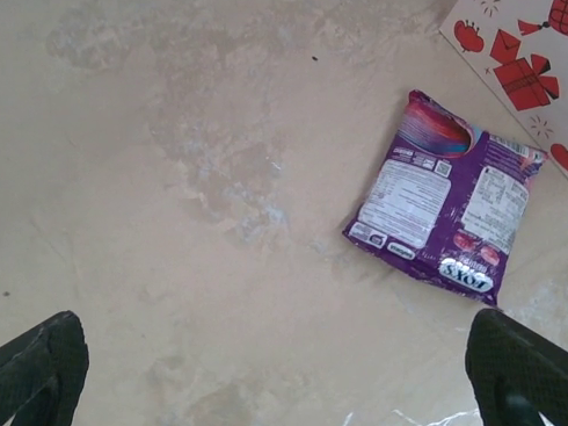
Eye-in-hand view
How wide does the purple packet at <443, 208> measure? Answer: 11.9 cm.
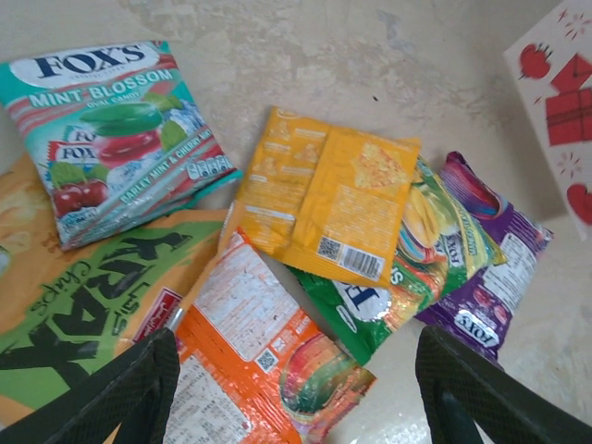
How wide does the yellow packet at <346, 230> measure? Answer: 7.4 cm.
